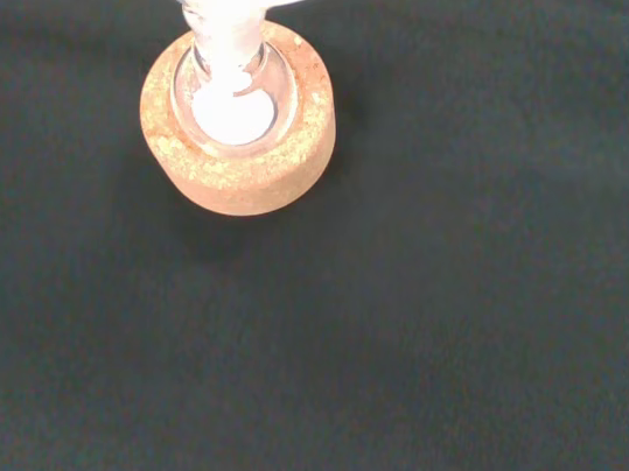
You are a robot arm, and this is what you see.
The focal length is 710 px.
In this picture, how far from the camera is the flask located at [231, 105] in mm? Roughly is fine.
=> 275 mm.
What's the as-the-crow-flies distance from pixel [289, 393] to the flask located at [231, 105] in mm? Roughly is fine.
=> 115 mm.
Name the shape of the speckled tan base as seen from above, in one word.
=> Round
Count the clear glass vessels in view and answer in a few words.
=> Just one
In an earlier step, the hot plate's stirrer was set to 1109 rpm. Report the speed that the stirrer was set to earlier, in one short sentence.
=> The stirrer was set to 1109 rpm.
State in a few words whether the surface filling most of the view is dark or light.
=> It is dark
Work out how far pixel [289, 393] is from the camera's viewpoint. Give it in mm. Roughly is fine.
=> 281 mm.
